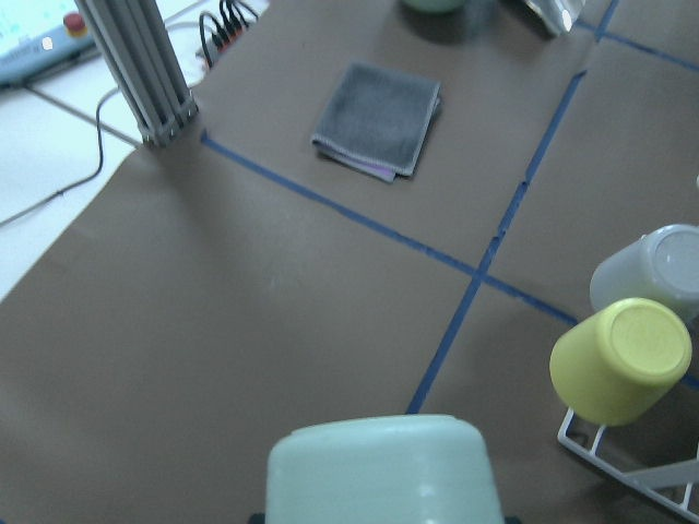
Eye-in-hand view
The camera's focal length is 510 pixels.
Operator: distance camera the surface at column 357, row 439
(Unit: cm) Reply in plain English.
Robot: Roughly 12.1 centimeters.
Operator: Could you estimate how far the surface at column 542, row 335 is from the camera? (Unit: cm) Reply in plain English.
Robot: Roughly 48.2 centimeters.
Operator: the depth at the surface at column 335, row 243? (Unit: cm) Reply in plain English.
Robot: Close to 52.7 centimeters.
